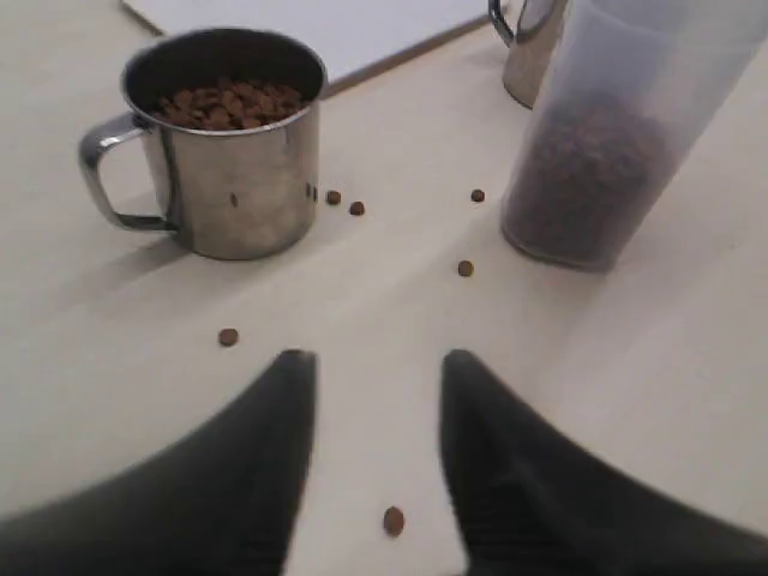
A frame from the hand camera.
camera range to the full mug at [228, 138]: 0.224m
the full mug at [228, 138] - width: 0.092m
